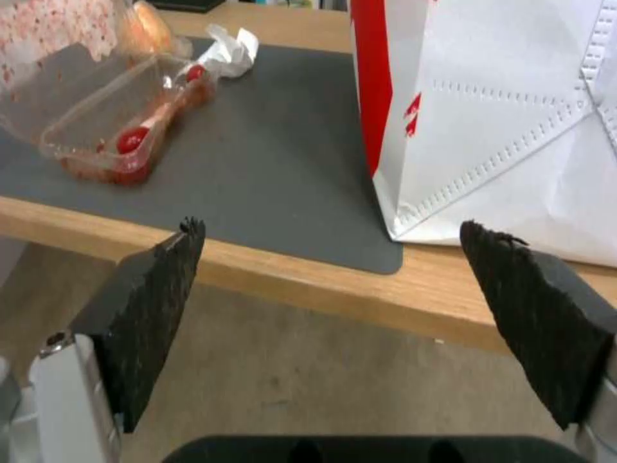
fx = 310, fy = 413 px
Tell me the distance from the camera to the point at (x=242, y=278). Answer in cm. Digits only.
24.8

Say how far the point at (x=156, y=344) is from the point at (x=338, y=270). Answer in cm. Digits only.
16.5

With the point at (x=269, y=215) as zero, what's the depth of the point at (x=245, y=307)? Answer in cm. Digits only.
89.1

